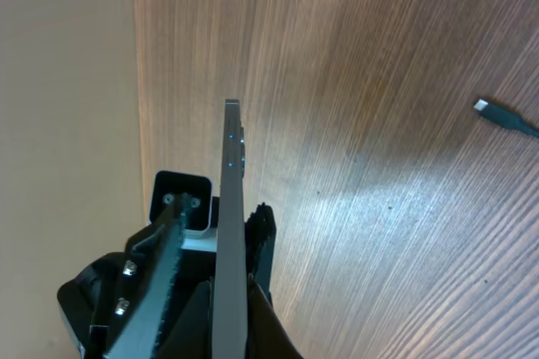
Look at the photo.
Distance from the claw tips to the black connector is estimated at 26 cm.
